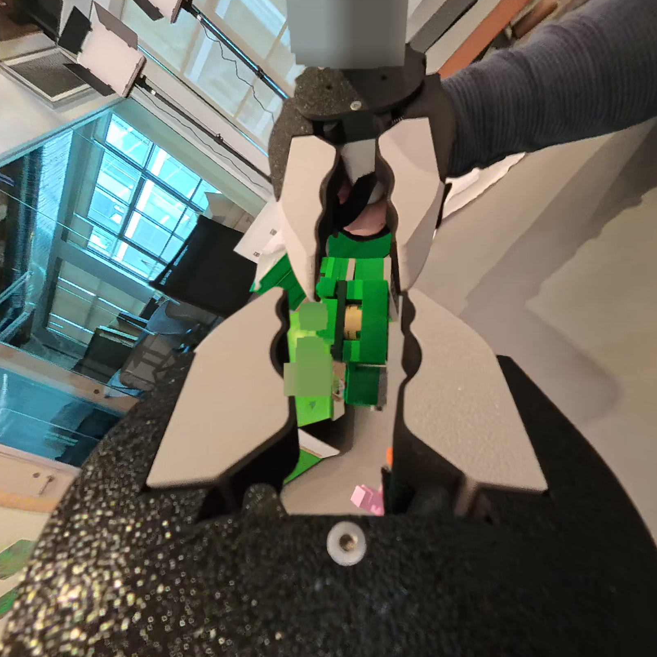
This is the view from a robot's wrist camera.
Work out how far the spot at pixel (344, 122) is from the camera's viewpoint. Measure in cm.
17.5

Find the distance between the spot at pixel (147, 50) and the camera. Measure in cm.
350.4

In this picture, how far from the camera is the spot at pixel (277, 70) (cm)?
348.7

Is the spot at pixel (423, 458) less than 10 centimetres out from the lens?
Yes.

